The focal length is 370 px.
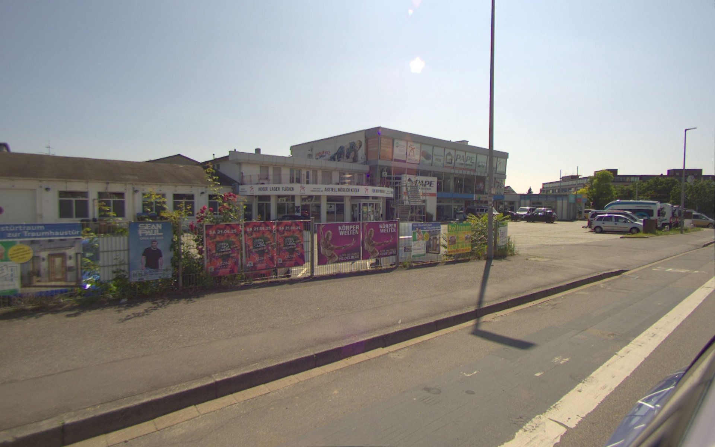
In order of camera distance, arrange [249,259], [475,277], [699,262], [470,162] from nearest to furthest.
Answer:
[249,259] < [475,277] < [699,262] < [470,162]

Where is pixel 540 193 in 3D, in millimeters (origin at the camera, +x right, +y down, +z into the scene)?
(31294, -4061, 61539)

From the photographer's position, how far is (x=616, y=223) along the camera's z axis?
3193 centimetres

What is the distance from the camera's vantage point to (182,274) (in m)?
5.84

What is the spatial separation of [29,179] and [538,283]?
30440 millimetres

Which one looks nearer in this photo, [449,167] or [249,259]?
[249,259]

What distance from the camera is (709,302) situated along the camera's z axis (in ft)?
22.4

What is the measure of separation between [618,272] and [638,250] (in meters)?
8.04

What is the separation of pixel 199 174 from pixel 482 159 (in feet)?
134

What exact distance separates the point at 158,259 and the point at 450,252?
24.7 ft

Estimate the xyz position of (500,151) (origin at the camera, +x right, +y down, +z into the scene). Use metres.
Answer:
(23.87, -10.44, 59.64)

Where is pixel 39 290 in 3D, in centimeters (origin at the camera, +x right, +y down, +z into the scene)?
(-401, 88, 473)

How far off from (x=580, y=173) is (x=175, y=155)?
227ft

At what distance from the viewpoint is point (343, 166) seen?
41155 millimetres

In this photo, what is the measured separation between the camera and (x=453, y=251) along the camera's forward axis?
10504mm

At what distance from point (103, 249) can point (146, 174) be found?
1208 inches

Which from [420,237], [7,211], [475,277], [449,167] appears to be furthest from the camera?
[449,167]

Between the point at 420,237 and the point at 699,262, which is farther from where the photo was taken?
the point at 699,262

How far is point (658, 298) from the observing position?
7.10m

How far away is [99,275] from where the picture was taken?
17.2 feet

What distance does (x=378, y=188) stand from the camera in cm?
3387

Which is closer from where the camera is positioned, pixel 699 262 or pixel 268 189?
pixel 699 262

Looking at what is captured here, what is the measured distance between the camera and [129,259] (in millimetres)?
5428
